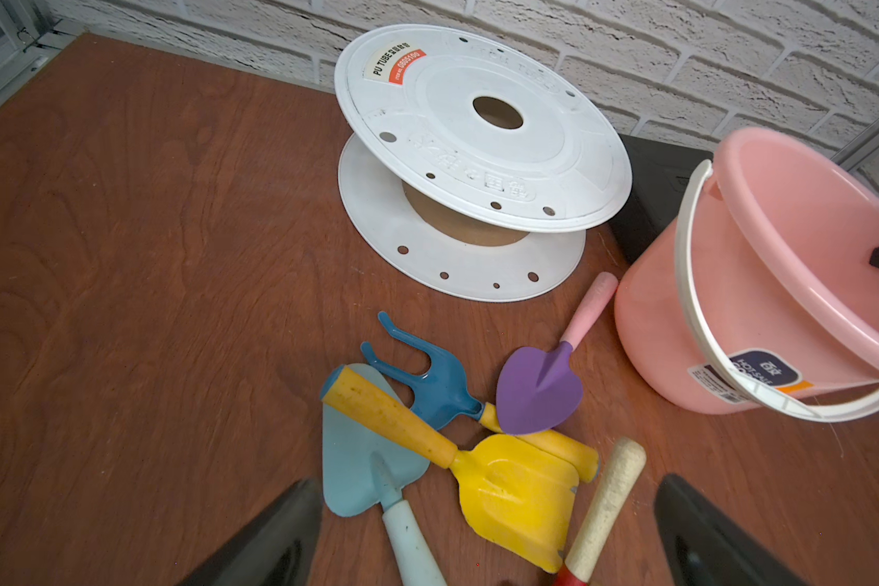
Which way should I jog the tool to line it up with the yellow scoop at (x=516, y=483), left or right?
Right

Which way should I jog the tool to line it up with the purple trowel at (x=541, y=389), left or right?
Right

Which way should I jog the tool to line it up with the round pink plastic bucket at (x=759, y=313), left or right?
Right

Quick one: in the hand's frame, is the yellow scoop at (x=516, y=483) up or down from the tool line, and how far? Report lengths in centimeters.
Down 15.1cm

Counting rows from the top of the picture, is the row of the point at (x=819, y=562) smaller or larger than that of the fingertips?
Larger

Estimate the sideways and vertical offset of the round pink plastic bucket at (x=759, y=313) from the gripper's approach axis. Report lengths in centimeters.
Right 18.0cm and down 3.0cm

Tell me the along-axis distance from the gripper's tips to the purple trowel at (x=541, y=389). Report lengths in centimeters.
About 17.3cm

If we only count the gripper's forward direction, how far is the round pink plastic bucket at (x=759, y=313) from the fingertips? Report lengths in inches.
About 5.5in

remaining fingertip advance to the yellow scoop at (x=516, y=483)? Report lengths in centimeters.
About 11.1cm

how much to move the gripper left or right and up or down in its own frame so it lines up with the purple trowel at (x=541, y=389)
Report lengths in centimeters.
Right 4.5cm and down 12.3cm

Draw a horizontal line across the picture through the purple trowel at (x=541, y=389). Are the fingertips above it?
No

